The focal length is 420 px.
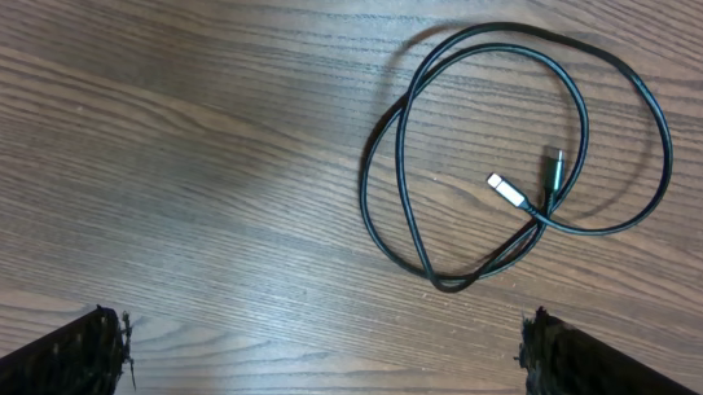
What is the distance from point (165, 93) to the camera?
0.817 ft

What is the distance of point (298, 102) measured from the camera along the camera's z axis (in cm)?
26.4

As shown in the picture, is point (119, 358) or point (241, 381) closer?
point (119, 358)

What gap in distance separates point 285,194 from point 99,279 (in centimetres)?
14.4

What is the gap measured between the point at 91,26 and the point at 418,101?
202 mm

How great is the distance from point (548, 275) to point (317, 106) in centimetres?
22.6

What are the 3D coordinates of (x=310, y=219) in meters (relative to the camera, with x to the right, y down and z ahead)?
(-0.029, 0.015, 0.293)

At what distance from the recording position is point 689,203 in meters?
0.34

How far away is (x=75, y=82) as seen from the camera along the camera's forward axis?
0.24 metres

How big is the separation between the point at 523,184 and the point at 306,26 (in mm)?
188

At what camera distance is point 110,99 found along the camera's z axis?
0.24 m

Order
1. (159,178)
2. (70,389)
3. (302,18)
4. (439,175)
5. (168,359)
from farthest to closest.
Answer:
(168,359)
(439,175)
(159,178)
(302,18)
(70,389)

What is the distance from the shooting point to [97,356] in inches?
3.34

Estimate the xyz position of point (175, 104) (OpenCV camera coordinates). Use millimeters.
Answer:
(-109, -57, 252)

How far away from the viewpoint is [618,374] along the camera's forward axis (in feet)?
0.23

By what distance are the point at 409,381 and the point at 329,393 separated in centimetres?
6.8

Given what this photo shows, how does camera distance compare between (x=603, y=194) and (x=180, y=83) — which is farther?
(x=603, y=194)

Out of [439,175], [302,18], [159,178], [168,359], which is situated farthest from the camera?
[168,359]

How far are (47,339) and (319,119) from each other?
0.21 m

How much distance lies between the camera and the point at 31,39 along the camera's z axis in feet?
0.74

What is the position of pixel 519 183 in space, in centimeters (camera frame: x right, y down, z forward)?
(12.1, -1.0, 30.8)

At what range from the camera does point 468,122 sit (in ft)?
0.94
